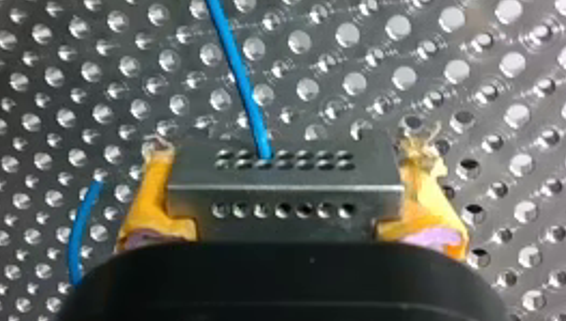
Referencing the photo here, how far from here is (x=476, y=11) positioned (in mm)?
236

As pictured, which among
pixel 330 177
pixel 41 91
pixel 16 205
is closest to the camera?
pixel 330 177

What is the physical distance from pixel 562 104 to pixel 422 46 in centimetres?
5.5

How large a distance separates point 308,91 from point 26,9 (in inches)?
5.32

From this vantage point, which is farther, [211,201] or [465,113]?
[465,113]

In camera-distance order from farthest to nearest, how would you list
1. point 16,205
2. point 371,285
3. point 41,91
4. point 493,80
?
point 16,205, point 41,91, point 493,80, point 371,285

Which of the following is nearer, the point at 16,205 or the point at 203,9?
the point at 203,9

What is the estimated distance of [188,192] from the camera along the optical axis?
12.8 centimetres

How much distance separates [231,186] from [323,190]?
18mm

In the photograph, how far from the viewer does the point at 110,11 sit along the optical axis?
27.9cm

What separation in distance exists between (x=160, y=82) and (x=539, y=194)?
16.5 cm

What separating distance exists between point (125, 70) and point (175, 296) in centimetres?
22.2

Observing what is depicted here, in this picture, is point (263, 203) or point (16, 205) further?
point (16, 205)

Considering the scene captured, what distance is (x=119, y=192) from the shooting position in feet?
1.03

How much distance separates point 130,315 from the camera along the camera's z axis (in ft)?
0.26

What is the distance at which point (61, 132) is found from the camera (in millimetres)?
310

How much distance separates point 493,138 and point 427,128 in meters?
0.03

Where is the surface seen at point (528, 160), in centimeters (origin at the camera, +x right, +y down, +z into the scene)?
(9.5, 0.0, 25.0)

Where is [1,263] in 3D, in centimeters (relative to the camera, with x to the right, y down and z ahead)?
(-15.3, 5.6, 35.3)

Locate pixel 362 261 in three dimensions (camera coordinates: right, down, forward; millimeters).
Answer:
(11, 14, 87)

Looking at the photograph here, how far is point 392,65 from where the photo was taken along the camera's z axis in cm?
25.2

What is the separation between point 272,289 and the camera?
8.3cm

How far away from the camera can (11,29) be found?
0.974ft
